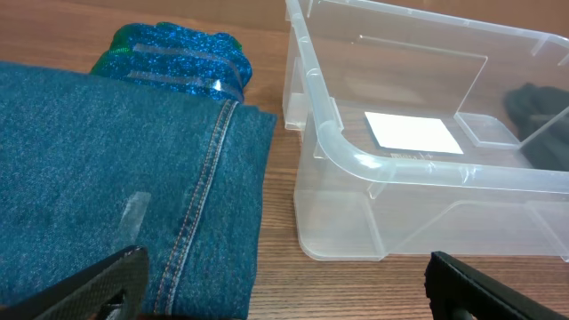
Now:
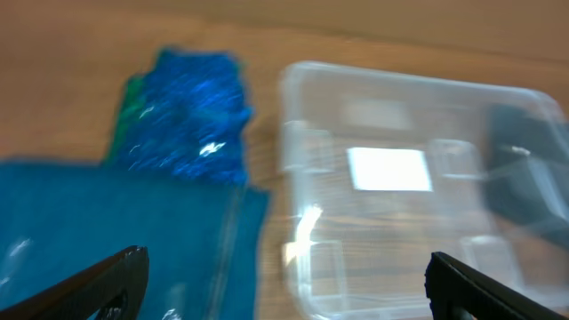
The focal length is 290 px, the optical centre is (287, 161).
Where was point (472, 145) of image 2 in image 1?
[497, 120]
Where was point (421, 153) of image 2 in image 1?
[444, 122]
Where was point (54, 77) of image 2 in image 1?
[36, 42]
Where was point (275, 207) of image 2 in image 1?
[281, 159]
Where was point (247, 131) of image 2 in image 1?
[246, 94]
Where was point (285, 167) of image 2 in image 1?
[291, 124]
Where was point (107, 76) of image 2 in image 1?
[95, 46]
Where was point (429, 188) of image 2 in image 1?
[463, 153]
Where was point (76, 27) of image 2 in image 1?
[73, 14]
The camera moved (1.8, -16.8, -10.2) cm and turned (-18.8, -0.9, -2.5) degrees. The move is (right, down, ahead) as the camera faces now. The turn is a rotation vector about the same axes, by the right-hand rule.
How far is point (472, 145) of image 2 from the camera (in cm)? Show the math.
Same point in image 1: (497, 120)
Lens distortion: small
Without the rotation = (497, 120) rotated by (18.8, 0.9, 2.5) degrees = (531, 24)
Disparity in y = 24 - 145 = -121 px
Pixels from centre = 24 - 161 = -137 px
Depth = (focal length * move down - pixels from centre * move ahead) / disparity = (290 * (-16.8) - (-137) * (-10.2)) / (-121) = (-4872 - 1397.4) / (-121) = -6269.4 / (-121) = 51.8 cm
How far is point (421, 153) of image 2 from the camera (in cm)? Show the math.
Same point in image 1: (444, 122)
Lens distortion: small
Without the rotation = (444, 122) rotated by (18.8, 0.9, 2.5) degrees = (471, 24)
Disparity in y = 24 - 153 = -129 px
Pixels from centre = 24 - 161 = -137 px
Depth = (focal length * move down - pixels from centre * move ahead) / disparity = (290 * (-16.8) - (-137) * (-10.2)) / (-129) = (-4872 - 1397.4) / (-129) = -6269.4 / (-129) = 48.6 cm
